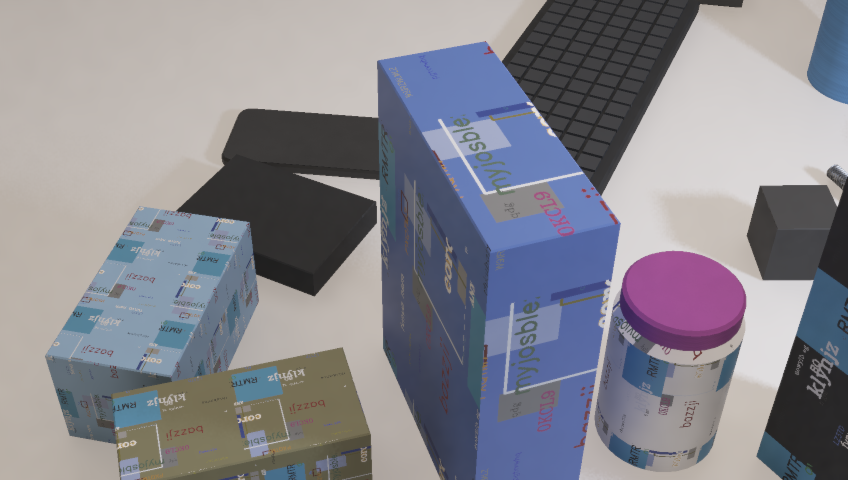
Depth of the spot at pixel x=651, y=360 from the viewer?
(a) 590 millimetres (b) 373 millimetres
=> a
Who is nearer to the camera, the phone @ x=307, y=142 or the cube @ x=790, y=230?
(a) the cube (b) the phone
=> a
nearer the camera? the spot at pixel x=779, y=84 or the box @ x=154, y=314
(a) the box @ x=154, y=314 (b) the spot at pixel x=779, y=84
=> a
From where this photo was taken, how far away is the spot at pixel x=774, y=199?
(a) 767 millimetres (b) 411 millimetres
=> a
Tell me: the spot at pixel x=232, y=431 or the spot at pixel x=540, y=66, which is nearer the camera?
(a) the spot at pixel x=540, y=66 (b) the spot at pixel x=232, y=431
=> b
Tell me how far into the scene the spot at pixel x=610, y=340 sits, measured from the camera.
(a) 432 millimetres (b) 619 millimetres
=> b
